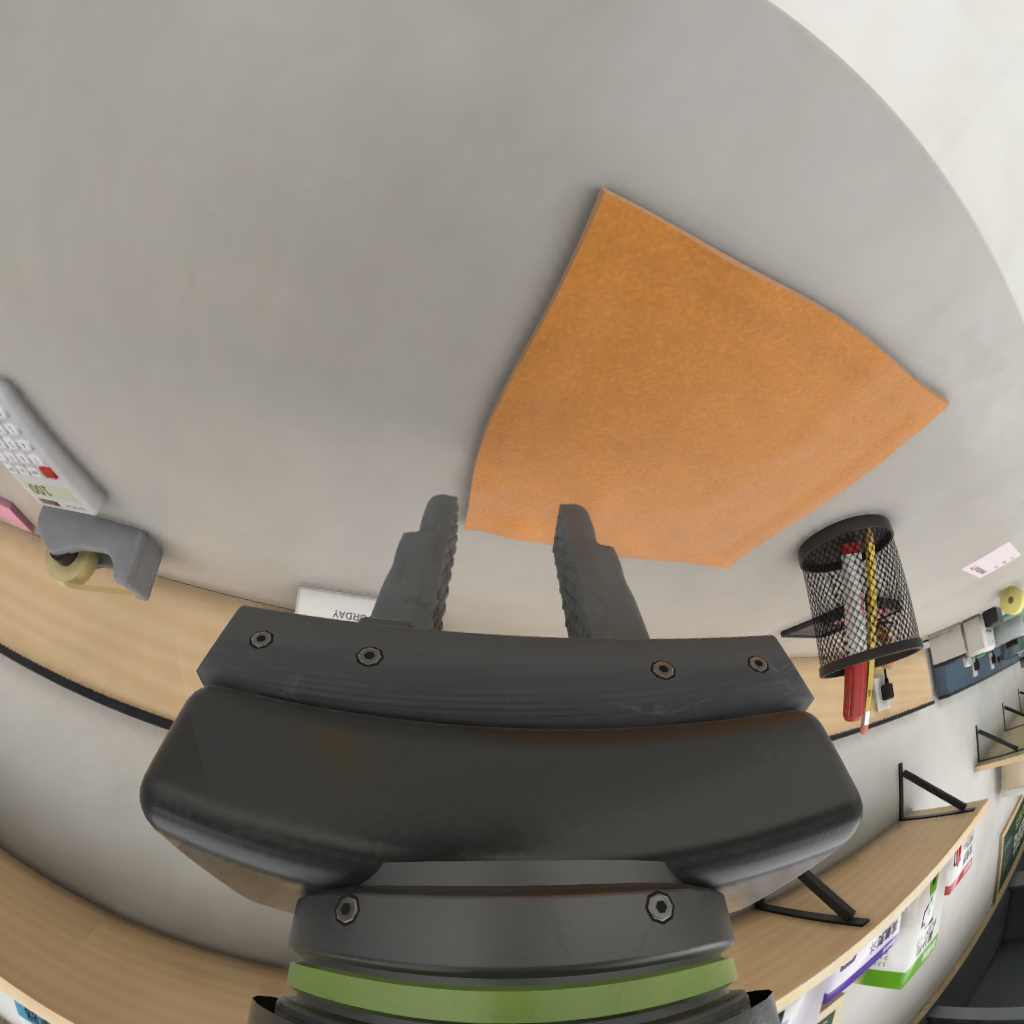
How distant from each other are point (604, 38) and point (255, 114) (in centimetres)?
9.2

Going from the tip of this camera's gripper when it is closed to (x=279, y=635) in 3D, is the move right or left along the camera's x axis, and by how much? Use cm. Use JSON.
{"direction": "left", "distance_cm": 3.9}

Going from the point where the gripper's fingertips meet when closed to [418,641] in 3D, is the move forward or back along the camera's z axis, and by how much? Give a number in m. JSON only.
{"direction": "back", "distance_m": 0.091}

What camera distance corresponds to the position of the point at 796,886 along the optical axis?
1.664ft

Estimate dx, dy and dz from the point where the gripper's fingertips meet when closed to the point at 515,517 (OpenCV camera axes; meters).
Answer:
(0.004, -0.001, 0.084)

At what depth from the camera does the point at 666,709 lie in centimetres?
6.2

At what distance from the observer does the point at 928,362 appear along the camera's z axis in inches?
4.83

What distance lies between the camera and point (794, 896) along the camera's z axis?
471 mm

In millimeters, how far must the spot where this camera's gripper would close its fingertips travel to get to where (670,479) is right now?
95

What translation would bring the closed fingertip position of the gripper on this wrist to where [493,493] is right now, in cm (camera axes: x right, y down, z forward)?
(-0.8, -1.4, 6.0)

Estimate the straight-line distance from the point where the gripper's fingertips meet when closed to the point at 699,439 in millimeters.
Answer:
94

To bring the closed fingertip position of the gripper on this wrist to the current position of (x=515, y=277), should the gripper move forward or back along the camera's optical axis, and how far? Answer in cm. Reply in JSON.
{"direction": "back", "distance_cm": 4.0}

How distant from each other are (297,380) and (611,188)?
0.457ft

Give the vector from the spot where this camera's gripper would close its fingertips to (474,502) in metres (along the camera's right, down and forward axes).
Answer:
(-0.018, -0.009, 0.068)

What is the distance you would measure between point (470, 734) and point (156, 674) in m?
0.544

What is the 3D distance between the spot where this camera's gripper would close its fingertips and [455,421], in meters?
0.053

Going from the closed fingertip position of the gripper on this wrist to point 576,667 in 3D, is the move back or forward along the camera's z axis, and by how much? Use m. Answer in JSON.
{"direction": "back", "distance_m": 0.094}

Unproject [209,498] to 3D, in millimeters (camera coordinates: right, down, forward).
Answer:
(-207, -9, 251)

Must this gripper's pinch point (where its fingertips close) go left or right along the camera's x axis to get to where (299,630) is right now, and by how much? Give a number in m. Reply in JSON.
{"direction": "left", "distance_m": 0.036}

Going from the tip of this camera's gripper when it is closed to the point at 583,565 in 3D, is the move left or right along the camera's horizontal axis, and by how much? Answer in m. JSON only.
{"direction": "right", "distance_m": 0.022}
